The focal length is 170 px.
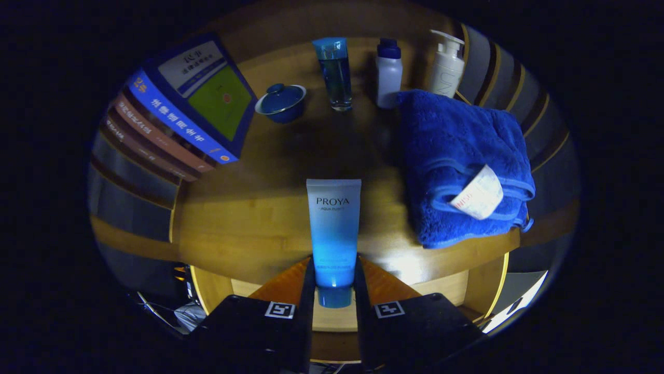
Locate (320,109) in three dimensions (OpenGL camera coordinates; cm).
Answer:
(-2.3, 14.0, -21.9)

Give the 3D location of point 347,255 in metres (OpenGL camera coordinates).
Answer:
(0.008, -0.051, -0.115)

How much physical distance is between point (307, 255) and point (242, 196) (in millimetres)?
114

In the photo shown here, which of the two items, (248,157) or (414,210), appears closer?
(414,210)

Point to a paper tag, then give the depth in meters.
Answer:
(480, 200), 0.082 meters

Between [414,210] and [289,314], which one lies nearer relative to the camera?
[289,314]

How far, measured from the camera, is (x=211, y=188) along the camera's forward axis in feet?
0.660

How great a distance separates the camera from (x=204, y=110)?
13.8 centimetres

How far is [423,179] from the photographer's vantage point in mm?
107

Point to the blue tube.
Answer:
(333,234)

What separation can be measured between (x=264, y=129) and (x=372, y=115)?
158 mm

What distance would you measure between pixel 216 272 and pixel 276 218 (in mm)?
130

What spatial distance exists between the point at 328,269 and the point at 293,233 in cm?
6.0

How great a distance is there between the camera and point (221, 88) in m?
0.157

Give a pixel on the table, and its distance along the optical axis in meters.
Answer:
[249,228], 0.171 meters

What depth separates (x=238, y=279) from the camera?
0.151 m

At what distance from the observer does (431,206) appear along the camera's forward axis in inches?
4.37

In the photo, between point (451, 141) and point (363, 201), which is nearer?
point (451, 141)

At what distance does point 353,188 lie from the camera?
10.1 centimetres

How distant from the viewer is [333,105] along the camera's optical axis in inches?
7.97
